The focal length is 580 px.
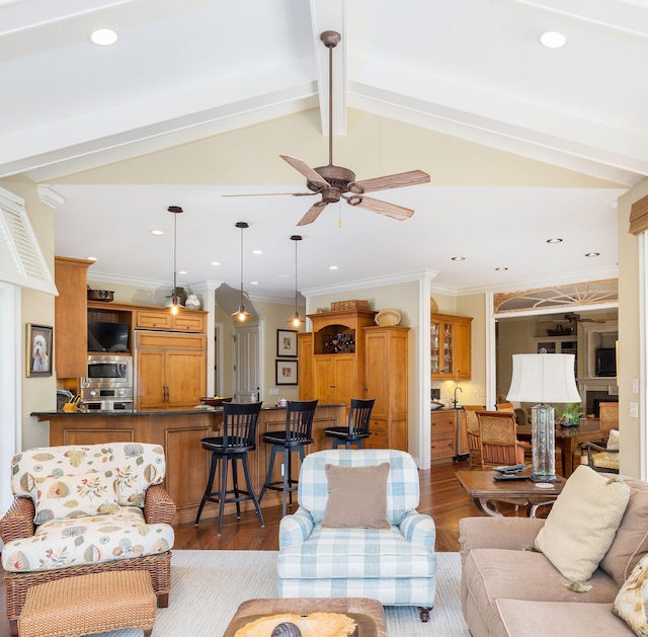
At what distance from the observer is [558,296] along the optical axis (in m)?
8.11

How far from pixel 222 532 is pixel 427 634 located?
90.2 inches

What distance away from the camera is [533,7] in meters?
2.82

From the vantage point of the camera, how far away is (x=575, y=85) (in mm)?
3455

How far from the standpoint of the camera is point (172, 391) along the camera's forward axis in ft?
27.2

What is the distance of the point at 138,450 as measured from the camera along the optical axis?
378 cm

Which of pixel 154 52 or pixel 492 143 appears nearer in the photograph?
pixel 154 52

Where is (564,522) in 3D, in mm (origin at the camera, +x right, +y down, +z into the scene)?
(1069, 905, 2574)

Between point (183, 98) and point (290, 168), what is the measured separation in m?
0.85

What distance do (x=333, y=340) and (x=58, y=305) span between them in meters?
4.43

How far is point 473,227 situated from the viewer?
543 centimetres

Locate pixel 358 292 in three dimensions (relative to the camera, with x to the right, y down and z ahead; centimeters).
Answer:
(53, -40, 880)

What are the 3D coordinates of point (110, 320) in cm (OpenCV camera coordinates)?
(-301, 3, 817)

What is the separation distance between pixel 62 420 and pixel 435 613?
319 cm

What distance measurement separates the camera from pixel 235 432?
16.4ft

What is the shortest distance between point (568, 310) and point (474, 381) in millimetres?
1857

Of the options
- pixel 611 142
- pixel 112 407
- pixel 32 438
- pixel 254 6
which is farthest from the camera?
pixel 112 407

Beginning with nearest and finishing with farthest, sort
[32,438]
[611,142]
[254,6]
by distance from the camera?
[254,6] < [611,142] < [32,438]

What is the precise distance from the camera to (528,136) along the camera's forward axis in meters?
3.83

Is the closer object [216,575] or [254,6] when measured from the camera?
[254,6]

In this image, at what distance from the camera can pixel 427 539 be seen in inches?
122

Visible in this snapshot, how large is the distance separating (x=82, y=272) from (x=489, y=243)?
416 cm
